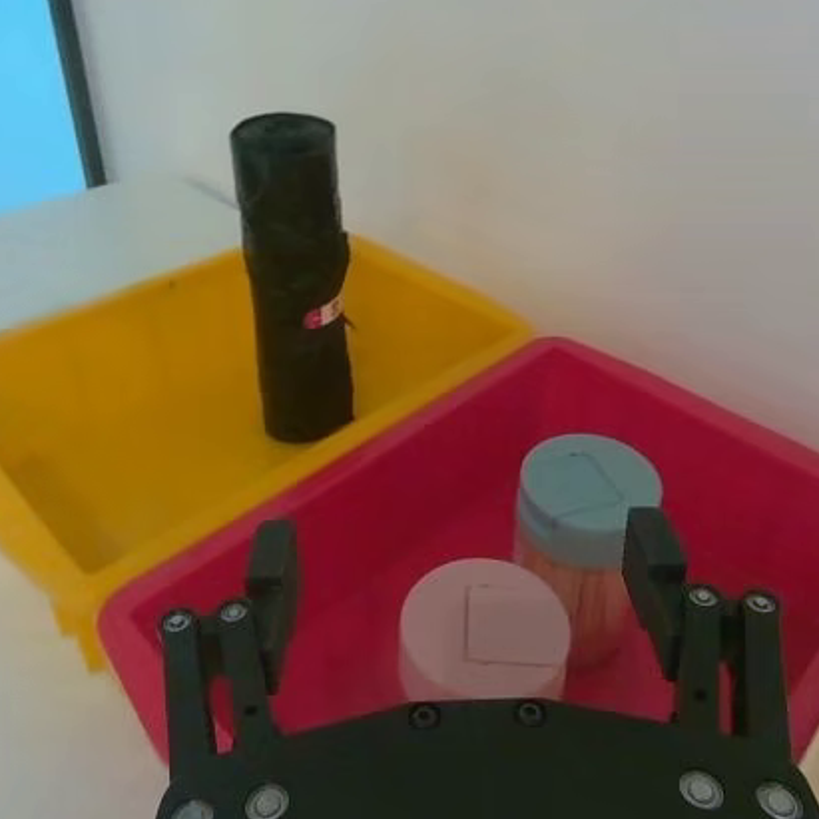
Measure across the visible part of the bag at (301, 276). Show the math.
Real size ≈ 4.4 cm
Endpoints: (250, 283), (347, 271)
Size in the image = √((347 - 250)² + (283 - 271)²) = 98 px
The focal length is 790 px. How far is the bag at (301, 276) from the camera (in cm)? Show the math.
Distance from the camera = focal length × real size / size in the image = 790 × 4.4 / 98 = 35.5 cm
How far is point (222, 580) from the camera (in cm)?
26.7
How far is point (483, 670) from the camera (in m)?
0.212
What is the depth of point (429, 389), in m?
0.341
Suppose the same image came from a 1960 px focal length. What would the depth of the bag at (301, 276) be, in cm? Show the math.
Distance from the camera = focal length × real size / size in the image = 1960 × 4.4 / 98 = 88.0 cm
